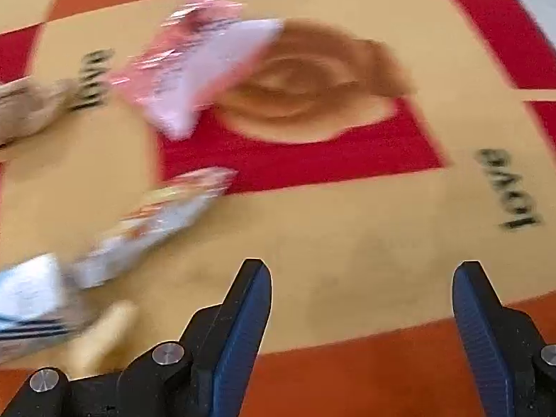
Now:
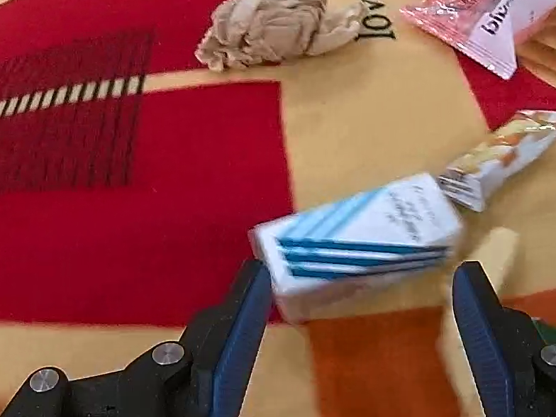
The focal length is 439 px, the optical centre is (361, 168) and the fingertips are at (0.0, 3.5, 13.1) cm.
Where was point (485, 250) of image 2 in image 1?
[102, 324]
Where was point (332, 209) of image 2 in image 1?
out of view
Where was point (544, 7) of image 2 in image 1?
[248, 46]
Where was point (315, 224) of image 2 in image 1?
out of view
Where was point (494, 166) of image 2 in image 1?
[117, 241]
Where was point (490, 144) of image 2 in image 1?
[130, 216]
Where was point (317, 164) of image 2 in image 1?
[14, 237]
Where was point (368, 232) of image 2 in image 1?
out of view
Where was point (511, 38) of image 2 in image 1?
[189, 92]
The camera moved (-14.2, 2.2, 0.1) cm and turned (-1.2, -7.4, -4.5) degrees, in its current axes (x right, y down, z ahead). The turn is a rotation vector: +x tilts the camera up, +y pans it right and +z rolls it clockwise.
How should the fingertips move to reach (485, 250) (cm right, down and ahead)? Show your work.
In image 1: (102, 324)
Lens distortion: too large to triangulate
Depth ≈ 16.5 cm
Right of the camera ≈ 4.9 cm
Down from the camera ≈ 3.2 cm
Offset = (right, down, depth) - fingertips = (4.9, 3.2, 16.5) - (0.0, 3.5, 13.1) = (4.9, -0.3, 3.4) cm
If I closed now, would that point be between the fingertips? no
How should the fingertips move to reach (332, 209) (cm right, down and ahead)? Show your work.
In image 1: out of view, so can't triangulate
Depth ≈ 15.3 cm
Right of the camera = (x - centre x) · depth / focal length = (332 - 361) · 15.3 / 439 = -1.0 cm
Down from the camera = (y - centre y) · depth / focal length = (209 - 168) · 15.3 / 439 = 1.4 cm
Offset = (right, down, depth) - fingertips = (-1.0, 1.4, 15.3) - (0.0, 3.5, 13.1) = (-1.0, -2.1, 2.2) cm
If I closed now, would that point be between the fingertips? no
